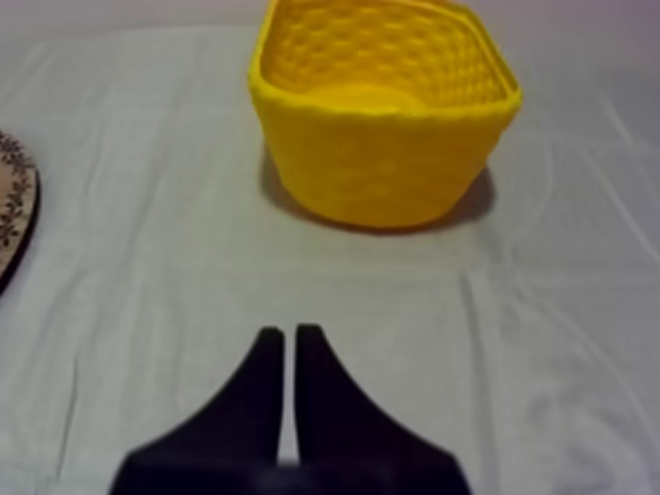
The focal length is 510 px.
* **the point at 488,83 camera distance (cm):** 37.3
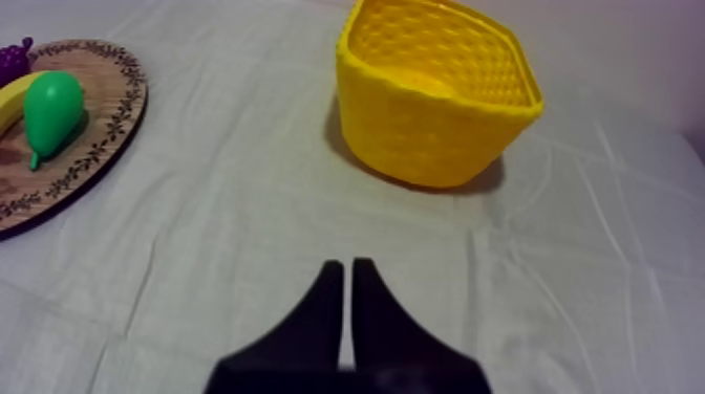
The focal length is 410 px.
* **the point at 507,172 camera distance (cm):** 41.3
